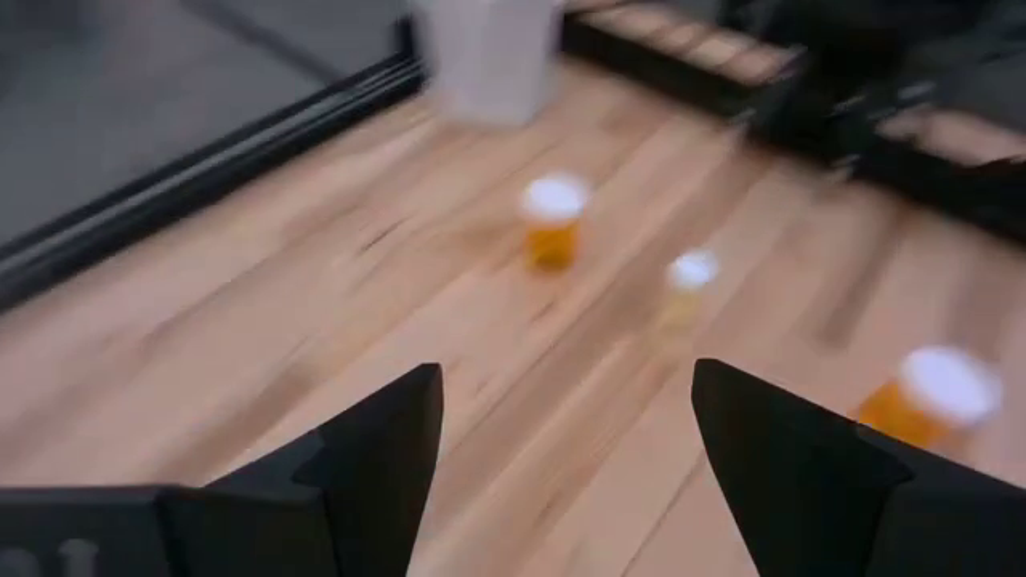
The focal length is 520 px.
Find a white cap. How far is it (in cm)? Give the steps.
Location: (693, 271)
Opposite edges: (667, 270), (717, 270)
Apparent span = 717 - 667 = 50 px
Actual span ≈ 3.3 cm
Depth = focal length * actual span / apparent span = 520 * 3.3 / 50 = 34.3 cm
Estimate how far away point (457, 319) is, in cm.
39.4
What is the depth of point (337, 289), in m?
0.41
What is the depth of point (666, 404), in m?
0.35
